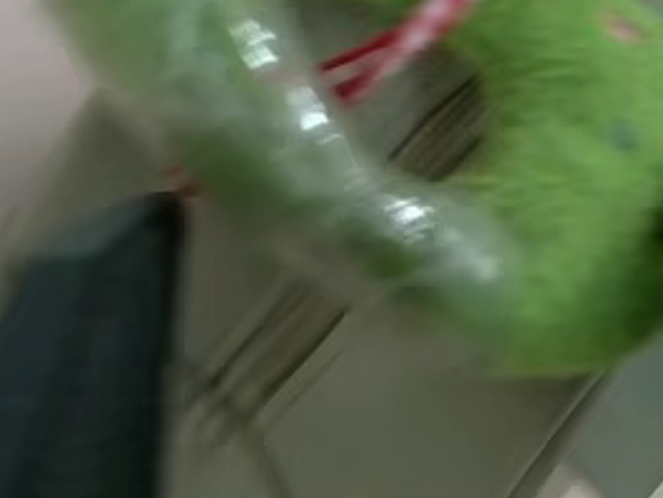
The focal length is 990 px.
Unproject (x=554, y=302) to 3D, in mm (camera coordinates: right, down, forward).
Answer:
(23, 5, 99)

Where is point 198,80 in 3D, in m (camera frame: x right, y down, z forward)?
(-0.012, -0.015, 0.089)

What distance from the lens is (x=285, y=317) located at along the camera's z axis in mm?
122

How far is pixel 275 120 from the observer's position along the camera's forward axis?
89mm

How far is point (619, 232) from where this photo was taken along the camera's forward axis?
10.1 centimetres

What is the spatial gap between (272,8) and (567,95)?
0.03m

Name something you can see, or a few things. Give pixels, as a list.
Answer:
- green plush keychain [395,41]

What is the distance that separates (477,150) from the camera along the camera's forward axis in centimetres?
11.0

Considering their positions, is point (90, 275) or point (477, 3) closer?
point (90, 275)

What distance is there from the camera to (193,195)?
10.6cm

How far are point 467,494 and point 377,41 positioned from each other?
0.06m

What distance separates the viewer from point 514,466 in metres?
0.12

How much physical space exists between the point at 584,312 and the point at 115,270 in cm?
4.8

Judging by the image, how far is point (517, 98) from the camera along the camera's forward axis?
10.7cm

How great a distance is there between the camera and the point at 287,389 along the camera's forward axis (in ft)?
0.41
